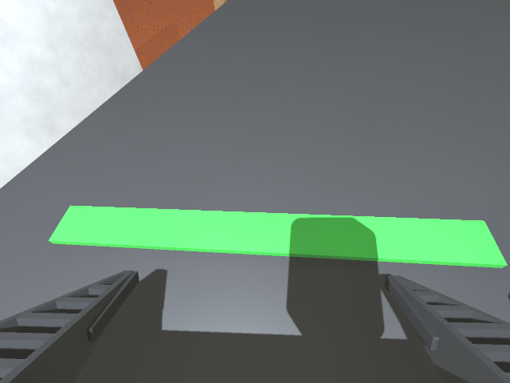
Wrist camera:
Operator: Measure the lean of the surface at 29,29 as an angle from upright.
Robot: about 0°
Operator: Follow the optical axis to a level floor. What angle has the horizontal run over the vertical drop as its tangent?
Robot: about 37°
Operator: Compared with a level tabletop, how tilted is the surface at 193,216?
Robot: about 0°
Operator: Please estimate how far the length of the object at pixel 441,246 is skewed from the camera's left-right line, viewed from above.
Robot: about 5°
